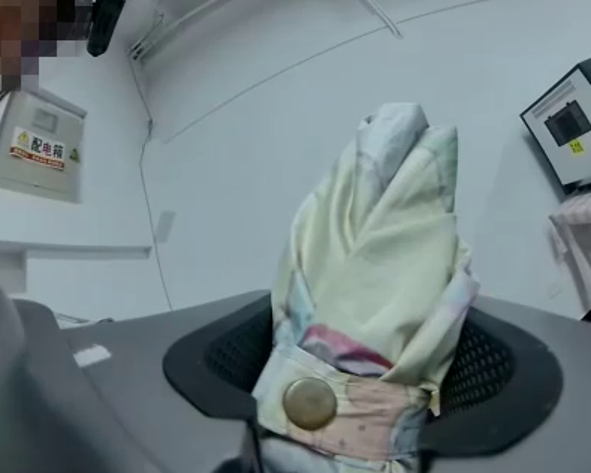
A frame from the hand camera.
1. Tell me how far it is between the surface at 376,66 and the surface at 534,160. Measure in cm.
98.9 centimeters
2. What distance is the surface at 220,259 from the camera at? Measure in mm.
1222 millimeters
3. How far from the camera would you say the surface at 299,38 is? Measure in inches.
41.6 inches
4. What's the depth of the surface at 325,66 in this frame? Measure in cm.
101.0 centimeters
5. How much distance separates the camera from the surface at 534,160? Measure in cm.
65.6 centimeters
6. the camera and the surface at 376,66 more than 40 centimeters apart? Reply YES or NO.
YES
